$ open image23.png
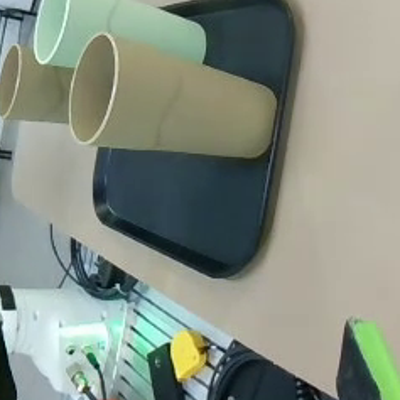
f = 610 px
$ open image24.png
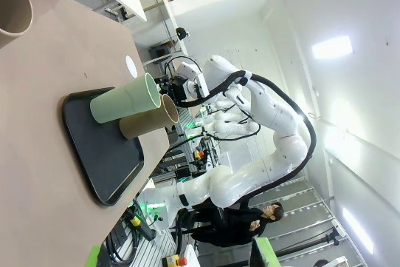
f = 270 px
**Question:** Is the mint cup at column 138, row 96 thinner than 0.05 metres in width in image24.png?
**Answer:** No

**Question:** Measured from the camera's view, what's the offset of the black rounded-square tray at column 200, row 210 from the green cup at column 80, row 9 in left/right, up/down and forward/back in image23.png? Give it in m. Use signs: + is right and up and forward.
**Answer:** (+0.109, -0.182, +0.065)

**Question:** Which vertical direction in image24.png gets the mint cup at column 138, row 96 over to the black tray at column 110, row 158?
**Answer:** down

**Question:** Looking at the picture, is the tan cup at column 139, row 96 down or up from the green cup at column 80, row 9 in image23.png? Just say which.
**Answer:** down

